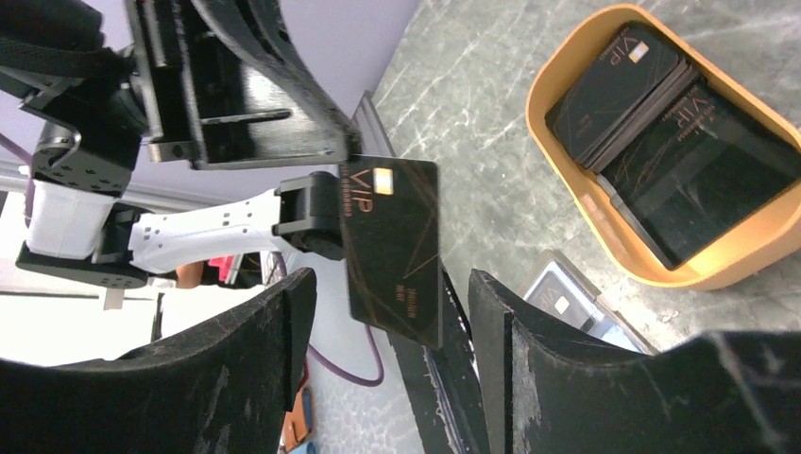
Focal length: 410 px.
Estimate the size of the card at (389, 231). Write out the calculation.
Physical size: about 8.2 cm
Opposite edges: (387, 158), (394, 332)
Size in the image = sqrt((394 - 387)^2 + (332 - 158)^2) = 174 px
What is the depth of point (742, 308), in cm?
21.8
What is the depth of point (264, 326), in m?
0.095
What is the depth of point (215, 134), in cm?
20.1
